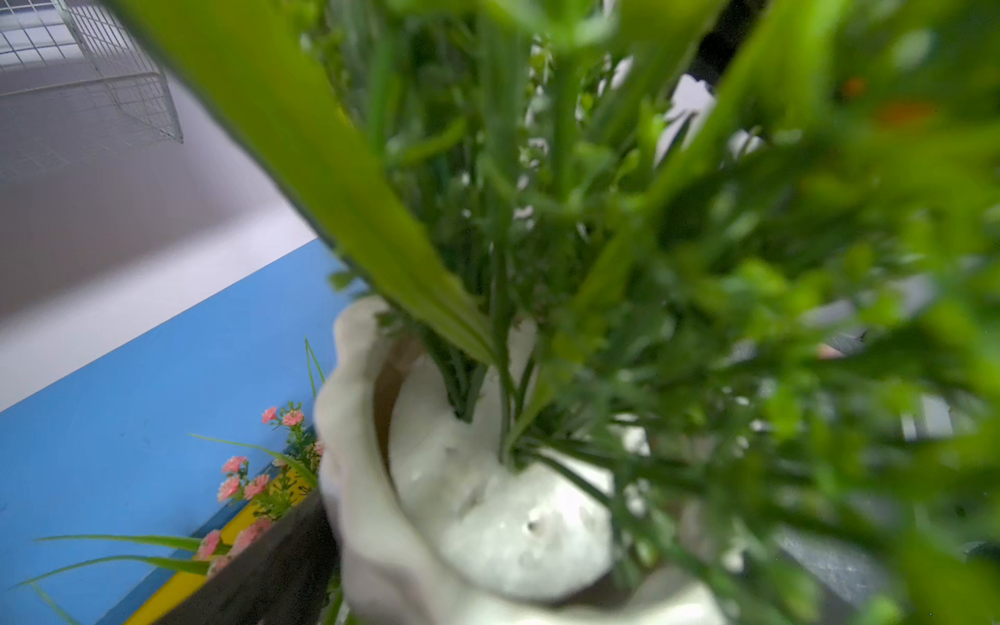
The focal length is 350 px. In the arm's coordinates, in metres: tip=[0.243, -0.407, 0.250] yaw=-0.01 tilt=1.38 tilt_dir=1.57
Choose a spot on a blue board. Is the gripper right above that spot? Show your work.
Blue board: pixel (105, 465)
Going straight down, the gripper lands at: (517, 612)
Gap right in the image ≈ -0.245 m
Gap up in the image ≈ 0.068 m
Image right, in the arm's axes = (cos(yaw), sin(yaw)) = (cos(-0.01), sin(-0.01)) = (1.000, -0.010)
Image up, in the arm's axes = (-sin(yaw), cos(yaw)) = (0.010, 1.000)
Move = gap right × image right + gap up × image up = -0.245 × (1.000, -0.010) + 0.068 × (0.010, 1.000) = (-0.244, 0.070) m
New position = tip + move = (0.243, -0.407) + (-0.244, 0.070) = (-0.001, -0.337) m
Distance to move = √((-0.244)² + 0.070²) = 0.254 m
Lined up (within 0.02 m)? 0.254 ≥ 0.02, so no
